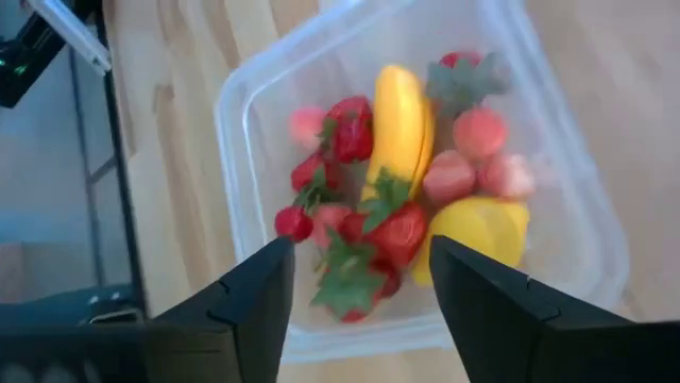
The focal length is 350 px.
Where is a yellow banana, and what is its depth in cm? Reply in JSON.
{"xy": [402, 107], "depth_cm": 19.0}
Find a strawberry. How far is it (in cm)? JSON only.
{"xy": [480, 131], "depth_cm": 17.8}
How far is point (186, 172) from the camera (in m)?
0.33
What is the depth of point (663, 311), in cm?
15.5
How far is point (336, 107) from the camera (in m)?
0.22
